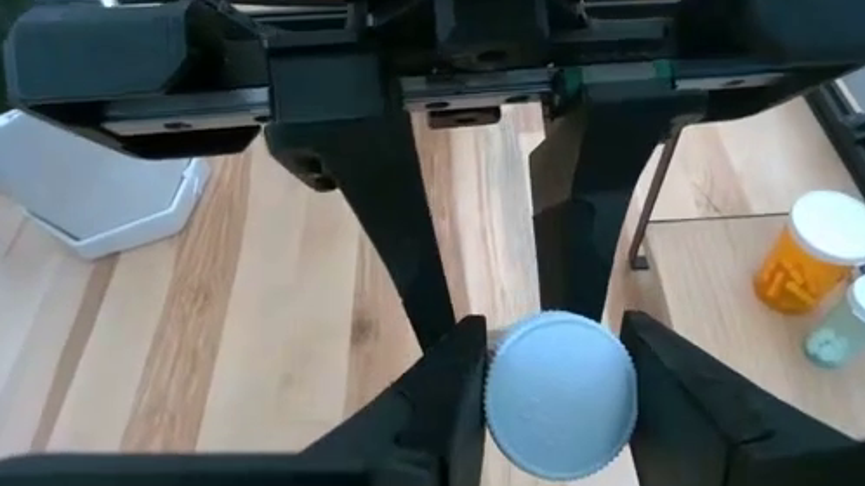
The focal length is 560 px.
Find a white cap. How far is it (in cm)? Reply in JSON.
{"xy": [560, 393], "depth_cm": 9.0}
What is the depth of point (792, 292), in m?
0.324
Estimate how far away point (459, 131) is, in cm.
49.6
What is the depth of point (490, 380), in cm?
9.0
